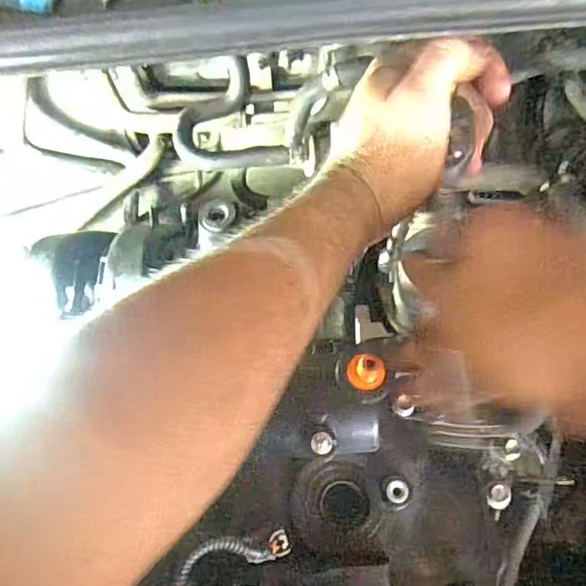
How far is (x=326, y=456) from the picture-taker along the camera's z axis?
12.01 inches

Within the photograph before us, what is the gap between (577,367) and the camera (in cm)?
16.8

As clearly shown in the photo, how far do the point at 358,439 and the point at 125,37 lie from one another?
0.854ft

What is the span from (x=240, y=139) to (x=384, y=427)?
45.2 cm

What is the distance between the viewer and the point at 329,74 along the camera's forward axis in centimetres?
40.7

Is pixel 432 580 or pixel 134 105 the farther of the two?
pixel 134 105

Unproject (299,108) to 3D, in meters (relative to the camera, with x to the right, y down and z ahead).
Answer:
(0.005, -0.142, 0.432)

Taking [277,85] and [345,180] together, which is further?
[277,85]

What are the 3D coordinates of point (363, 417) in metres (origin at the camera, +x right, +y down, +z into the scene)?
(0.041, 0.073, 0.312)

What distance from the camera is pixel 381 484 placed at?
1.006 feet

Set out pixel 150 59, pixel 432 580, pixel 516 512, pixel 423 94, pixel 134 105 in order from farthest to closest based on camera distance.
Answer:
1. pixel 134 105
2. pixel 516 512
3. pixel 150 59
4. pixel 432 580
5. pixel 423 94

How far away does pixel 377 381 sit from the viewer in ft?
1.006

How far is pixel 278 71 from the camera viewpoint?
0.545 metres

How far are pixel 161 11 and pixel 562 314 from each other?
0.260 metres

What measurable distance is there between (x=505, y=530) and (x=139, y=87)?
1.609ft

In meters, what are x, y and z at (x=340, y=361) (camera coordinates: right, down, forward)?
(0.027, 0.039, 0.309)

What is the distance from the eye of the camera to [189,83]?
55.9cm

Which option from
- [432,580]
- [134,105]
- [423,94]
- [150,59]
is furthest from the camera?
[134,105]

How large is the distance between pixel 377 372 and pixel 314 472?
6.8 centimetres

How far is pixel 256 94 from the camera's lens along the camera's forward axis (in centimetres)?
54.8

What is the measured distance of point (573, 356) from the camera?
16.9 cm

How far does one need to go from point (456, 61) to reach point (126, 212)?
1.499 ft

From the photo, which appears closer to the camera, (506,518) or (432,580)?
(432,580)
